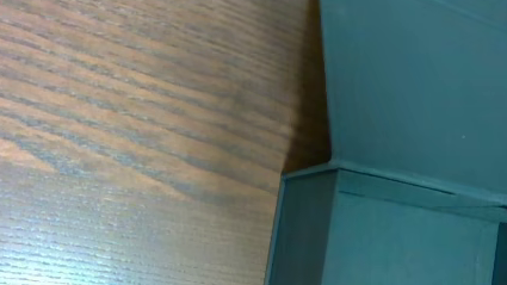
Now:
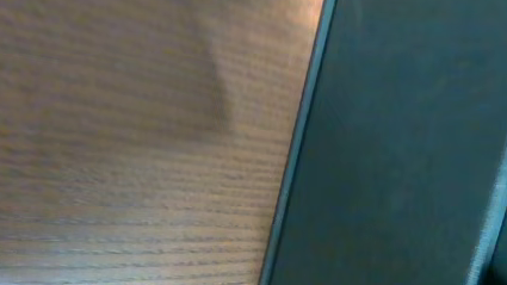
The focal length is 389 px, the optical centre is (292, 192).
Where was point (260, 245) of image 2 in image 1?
out of view
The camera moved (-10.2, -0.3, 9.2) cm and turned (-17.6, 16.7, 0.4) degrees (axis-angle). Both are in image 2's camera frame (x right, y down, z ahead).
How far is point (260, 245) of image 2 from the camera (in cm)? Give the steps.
Match in image 1: out of view, so can't triangulate
Estimated depth: about 15.7 cm
